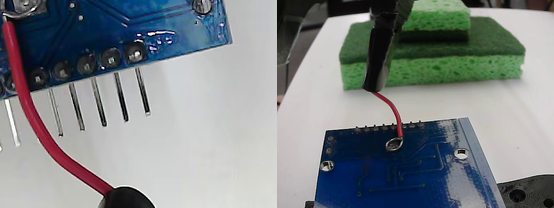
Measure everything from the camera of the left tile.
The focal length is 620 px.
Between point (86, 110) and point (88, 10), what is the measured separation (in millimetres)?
88

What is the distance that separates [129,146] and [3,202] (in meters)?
0.05

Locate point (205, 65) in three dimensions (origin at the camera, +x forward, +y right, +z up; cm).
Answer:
(21.3, 2.3, 1.3)

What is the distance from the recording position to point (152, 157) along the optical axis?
0.717 feet

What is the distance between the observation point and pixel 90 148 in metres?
0.22

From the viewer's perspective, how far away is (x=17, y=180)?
21.8 cm

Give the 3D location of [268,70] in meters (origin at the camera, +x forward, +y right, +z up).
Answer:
(0.214, 0.046, 0.012)

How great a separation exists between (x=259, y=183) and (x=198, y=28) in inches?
4.12

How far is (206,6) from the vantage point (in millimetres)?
131

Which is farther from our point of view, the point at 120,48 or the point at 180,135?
the point at 180,135

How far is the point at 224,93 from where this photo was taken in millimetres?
215

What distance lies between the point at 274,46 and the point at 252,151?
39mm

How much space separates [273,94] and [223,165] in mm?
31

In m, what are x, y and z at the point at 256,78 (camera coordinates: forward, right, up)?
(0.214, 0.042, 0.009)

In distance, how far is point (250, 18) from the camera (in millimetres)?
210

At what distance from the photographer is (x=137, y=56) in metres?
0.13

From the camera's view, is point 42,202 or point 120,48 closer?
point 120,48

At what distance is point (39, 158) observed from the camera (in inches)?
8.53

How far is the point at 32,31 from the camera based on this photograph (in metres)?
0.13
